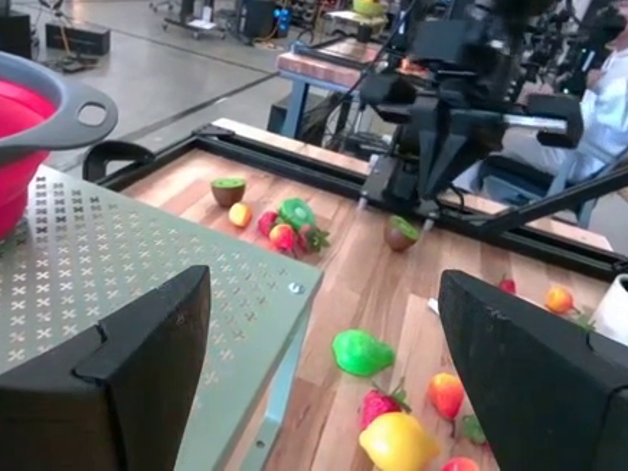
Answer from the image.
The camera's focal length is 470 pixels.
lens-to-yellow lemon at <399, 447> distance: 0.336 m.
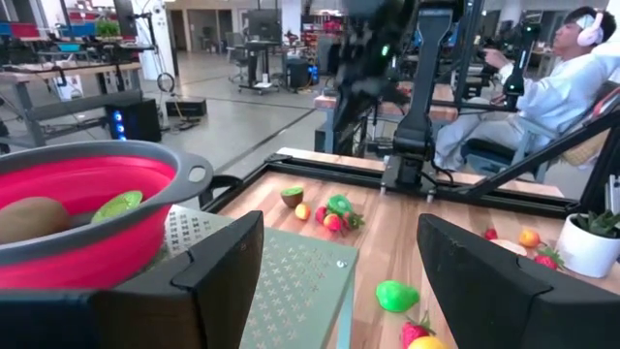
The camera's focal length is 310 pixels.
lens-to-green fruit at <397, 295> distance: 0.430 m.
